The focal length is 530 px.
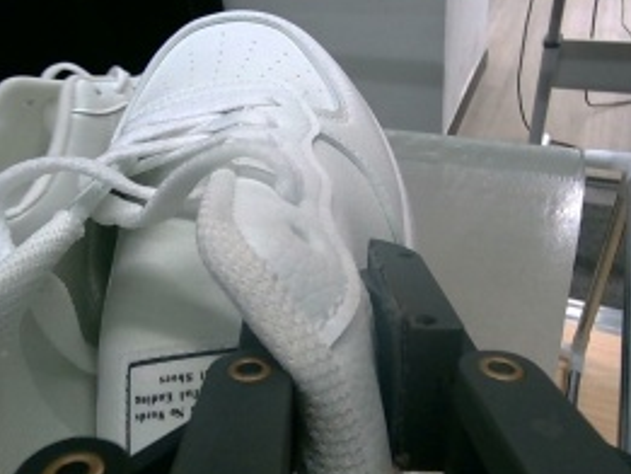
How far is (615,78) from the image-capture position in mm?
1500

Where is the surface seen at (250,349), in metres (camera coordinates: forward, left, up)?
(0.077, 0.010, -0.017)

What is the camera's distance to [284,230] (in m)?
0.090

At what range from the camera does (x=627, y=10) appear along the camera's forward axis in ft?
7.274

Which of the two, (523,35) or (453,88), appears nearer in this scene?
(453,88)

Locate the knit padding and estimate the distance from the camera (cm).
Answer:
(315, 332), 7.5 cm

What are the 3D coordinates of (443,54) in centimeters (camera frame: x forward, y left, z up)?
(160.2, -38.2, 54.6)

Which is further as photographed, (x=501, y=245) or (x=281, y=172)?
(x=501, y=245)

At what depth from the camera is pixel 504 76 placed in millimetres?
2218

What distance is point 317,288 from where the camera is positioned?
0.084 metres

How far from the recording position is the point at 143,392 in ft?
0.322

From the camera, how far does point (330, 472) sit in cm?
7.1

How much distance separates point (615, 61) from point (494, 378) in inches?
66.49

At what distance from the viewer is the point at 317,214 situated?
0.099 m

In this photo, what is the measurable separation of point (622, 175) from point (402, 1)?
1.387 m

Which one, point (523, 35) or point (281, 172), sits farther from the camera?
point (523, 35)

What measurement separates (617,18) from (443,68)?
1.019m

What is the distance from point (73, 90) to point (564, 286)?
0.246 meters
